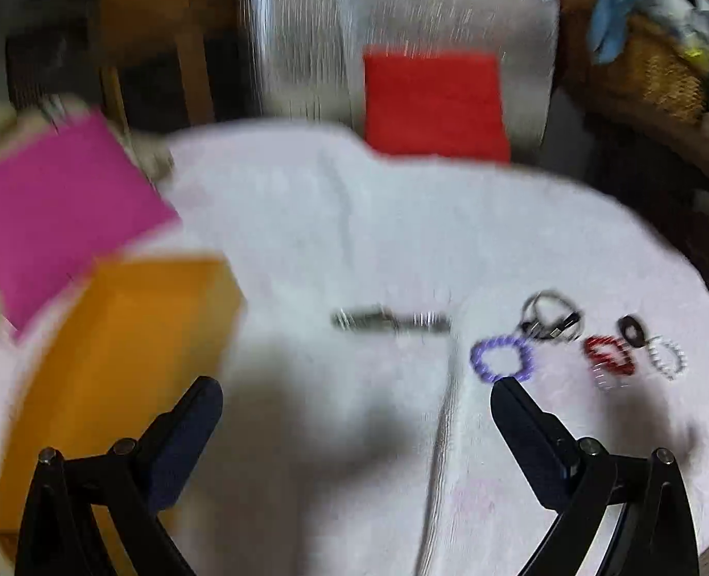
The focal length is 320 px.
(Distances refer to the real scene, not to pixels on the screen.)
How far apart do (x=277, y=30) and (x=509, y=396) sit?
3.721ft

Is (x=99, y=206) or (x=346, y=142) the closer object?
(x=99, y=206)

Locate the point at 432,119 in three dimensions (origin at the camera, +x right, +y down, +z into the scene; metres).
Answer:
(0.208, -0.449, 0.738)

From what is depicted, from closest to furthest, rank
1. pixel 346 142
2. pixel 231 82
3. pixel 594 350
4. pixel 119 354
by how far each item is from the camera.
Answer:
pixel 594 350 → pixel 119 354 → pixel 346 142 → pixel 231 82

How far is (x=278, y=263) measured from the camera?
15.38 inches

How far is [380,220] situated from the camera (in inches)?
17.75

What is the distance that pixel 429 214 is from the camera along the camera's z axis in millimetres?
460

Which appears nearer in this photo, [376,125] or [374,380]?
[374,380]

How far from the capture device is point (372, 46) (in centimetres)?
77.2

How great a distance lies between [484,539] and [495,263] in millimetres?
303

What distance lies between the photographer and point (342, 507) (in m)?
0.183

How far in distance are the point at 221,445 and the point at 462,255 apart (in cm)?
33.6

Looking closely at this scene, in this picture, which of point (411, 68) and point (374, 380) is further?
point (411, 68)

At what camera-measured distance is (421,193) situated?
51.7cm

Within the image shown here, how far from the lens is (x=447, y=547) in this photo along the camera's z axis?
15.2 centimetres

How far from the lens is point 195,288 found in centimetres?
31.1

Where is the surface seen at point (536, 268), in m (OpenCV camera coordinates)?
(0.229, -0.025, 0.352)

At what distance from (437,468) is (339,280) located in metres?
0.226

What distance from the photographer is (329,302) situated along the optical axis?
1.088 ft

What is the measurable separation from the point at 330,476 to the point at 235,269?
0.923ft

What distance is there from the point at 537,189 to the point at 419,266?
1.253ft

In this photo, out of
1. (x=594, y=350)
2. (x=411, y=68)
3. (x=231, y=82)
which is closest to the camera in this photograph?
(x=594, y=350)

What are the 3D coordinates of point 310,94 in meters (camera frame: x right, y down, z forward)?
(-0.148, -0.648, 0.910)
